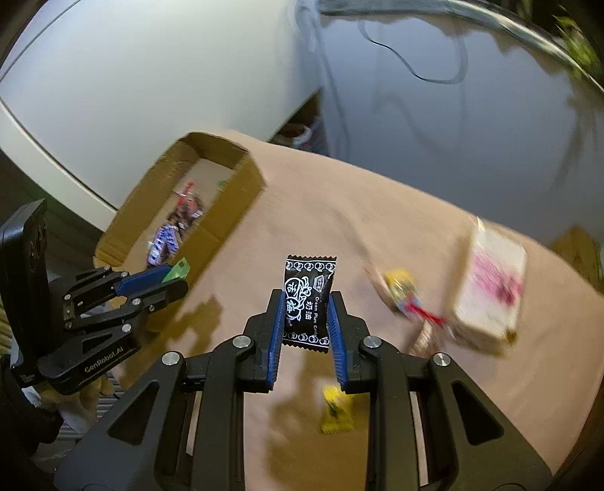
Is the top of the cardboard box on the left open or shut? The top of the cardboard box is open.
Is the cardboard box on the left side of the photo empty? No, it is not.
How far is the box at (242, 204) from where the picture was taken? About 10.7 in
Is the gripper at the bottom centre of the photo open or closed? The gripper is closed around a small black packet.
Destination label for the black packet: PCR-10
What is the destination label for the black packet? PCR-10
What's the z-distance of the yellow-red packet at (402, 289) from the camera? About 7.4 in
